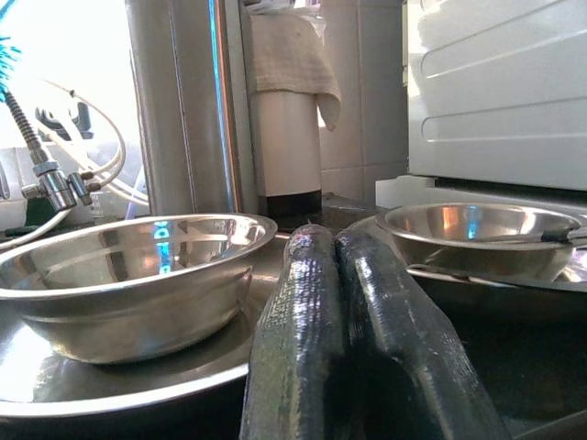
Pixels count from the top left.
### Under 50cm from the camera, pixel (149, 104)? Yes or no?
yes

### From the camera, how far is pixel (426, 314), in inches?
around 2.5in

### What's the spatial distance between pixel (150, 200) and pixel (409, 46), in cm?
around 42.5cm

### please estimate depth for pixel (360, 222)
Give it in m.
around 0.290m

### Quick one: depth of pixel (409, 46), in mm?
around 529mm

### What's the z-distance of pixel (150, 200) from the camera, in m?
around 0.356m

